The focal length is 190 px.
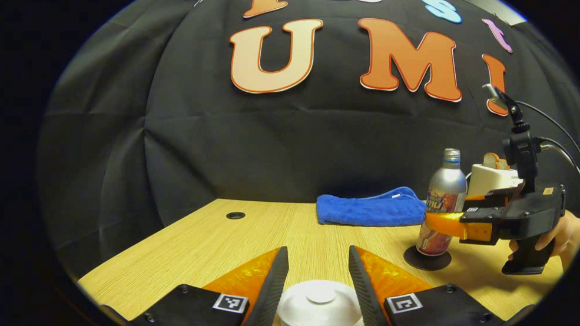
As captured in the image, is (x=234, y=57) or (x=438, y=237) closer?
(x=438, y=237)

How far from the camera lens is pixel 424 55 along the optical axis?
1.228 feet

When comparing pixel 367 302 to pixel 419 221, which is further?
pixel 419 221

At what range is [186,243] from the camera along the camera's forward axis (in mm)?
326

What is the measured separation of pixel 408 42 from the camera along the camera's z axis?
1.239 ft

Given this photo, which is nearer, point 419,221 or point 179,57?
point 419,221

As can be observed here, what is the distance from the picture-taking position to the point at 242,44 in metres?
0.51

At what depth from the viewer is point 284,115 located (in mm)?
542

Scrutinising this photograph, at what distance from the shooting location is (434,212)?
206 mm

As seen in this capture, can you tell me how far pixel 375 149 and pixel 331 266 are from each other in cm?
39.6

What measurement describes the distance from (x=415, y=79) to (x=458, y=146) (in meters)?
0.30

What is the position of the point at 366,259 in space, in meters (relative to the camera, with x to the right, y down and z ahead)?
(0.052, 0.077, 0.108)

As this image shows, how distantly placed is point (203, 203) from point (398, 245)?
648mm

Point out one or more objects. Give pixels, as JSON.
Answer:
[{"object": "white lidded teacup", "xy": [320, 310]}]

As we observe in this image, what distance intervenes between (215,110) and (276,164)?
28.5 centimetres

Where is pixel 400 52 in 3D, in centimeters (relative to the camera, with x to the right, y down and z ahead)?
(31.0, -38.8, 39.8)

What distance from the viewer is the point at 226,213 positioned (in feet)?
1.74

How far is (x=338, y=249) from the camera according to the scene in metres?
0.32
